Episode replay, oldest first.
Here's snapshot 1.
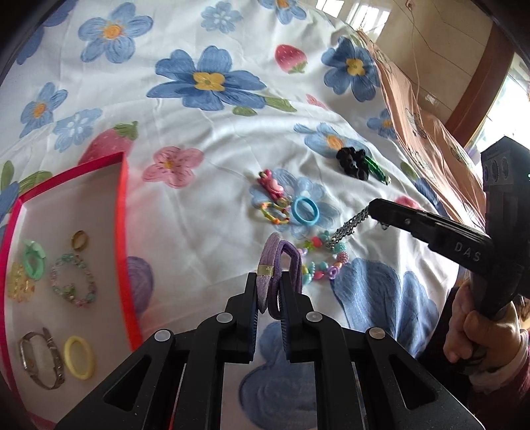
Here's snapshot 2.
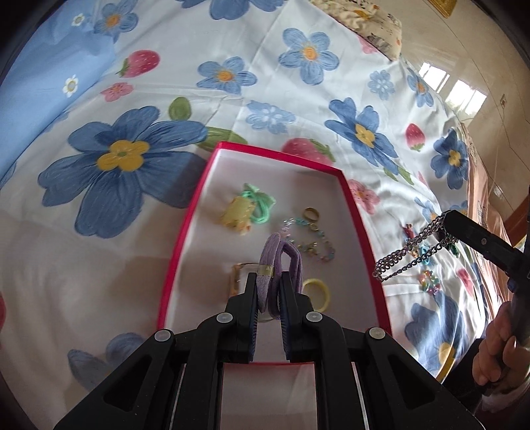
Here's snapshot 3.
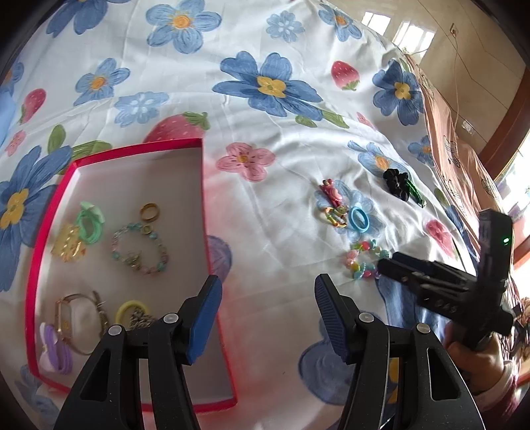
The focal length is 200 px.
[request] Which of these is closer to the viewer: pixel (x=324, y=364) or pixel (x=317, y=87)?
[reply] pixel (x=324, y=364)
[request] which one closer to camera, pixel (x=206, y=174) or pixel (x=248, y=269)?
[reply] pixel (x=248, y=269)
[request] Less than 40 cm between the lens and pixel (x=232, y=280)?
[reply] yes
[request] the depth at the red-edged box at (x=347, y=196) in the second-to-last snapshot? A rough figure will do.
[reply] 30 cm
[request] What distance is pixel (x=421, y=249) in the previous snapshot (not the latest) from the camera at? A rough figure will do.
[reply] 32 cm
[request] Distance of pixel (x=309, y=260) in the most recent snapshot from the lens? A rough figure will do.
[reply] 20 cm
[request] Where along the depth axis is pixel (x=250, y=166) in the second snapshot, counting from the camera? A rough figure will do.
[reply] 31 cm
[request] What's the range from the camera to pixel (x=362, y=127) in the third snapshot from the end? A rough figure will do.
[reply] 58 cm
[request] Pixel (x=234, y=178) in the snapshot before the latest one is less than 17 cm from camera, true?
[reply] no
